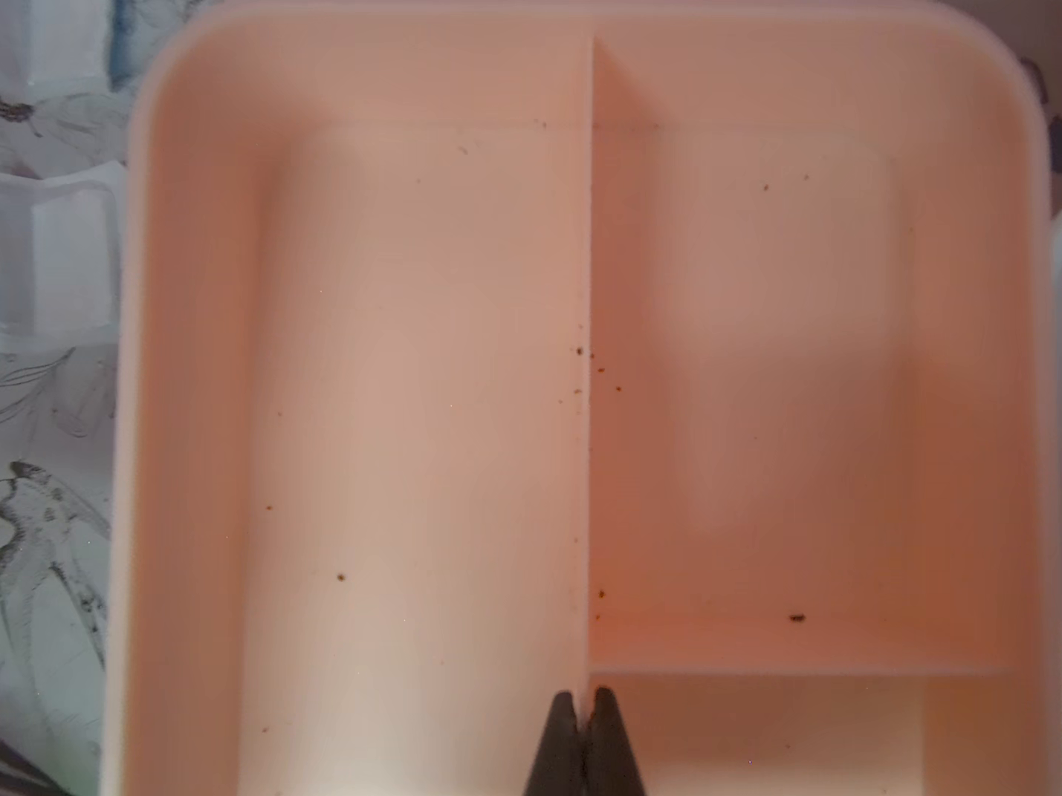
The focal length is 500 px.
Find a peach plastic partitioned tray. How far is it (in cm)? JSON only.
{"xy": [585, 354], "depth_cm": 10.3}
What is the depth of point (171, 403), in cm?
8.8
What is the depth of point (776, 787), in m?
0.105
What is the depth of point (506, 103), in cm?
10.1
